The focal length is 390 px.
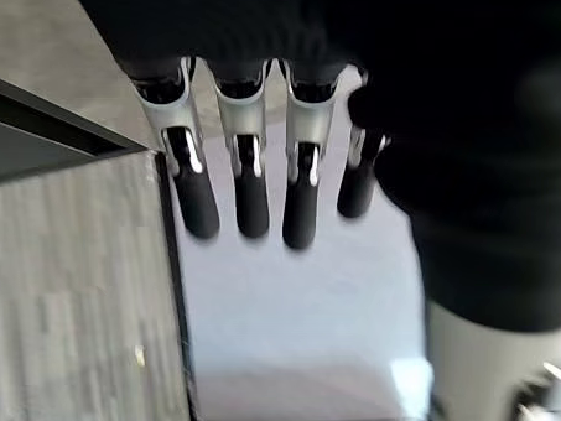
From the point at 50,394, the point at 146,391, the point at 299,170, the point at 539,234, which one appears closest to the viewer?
the point at 539,234

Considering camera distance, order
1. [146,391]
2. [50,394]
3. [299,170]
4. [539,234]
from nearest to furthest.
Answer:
[539,234] → [299,170] → [50,394] → [146,391]

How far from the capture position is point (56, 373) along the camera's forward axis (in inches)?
34.52

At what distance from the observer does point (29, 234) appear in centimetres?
88.4

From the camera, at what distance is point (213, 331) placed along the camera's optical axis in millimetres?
1424

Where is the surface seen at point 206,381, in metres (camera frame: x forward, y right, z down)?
(1.412, -0.276, 0.639)

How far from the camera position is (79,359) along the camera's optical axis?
0.944 metres

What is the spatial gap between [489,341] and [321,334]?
4.307 ft

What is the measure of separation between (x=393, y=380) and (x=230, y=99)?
4.485 feet

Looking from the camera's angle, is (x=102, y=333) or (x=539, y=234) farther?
(x=102, y=333)

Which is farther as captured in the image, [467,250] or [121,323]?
[121,323]

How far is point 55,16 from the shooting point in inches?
6.85

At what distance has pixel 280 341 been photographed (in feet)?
4.496

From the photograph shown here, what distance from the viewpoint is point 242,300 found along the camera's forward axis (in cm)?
141.2

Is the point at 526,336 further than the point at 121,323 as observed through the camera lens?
No

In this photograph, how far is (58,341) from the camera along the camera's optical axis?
901mm

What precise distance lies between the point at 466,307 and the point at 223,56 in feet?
0.257

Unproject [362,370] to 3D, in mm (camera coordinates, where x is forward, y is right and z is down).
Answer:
(1306, 280, 554)

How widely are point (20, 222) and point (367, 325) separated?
3.446 feet

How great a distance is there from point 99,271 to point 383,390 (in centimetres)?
97.9

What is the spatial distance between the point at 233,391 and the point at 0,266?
89.6cm

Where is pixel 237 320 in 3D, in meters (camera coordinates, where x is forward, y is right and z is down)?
(1.410, -0.161, 0.406)

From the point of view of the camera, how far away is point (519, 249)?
0.069 metres
